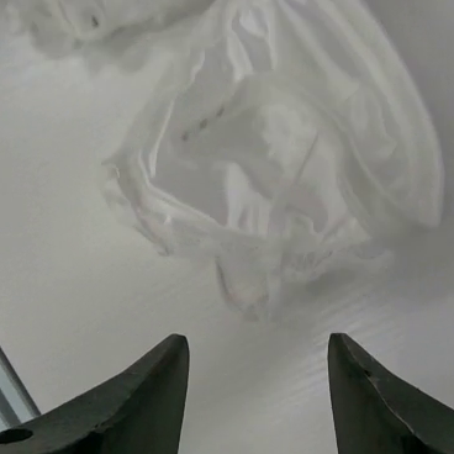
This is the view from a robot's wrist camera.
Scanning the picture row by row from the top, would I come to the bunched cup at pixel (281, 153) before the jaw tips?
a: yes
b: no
a

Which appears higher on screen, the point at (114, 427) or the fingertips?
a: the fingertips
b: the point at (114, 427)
a

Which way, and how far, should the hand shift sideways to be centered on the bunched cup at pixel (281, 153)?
Right 11 millimetres.

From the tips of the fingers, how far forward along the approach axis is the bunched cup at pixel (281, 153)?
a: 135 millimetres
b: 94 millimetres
a

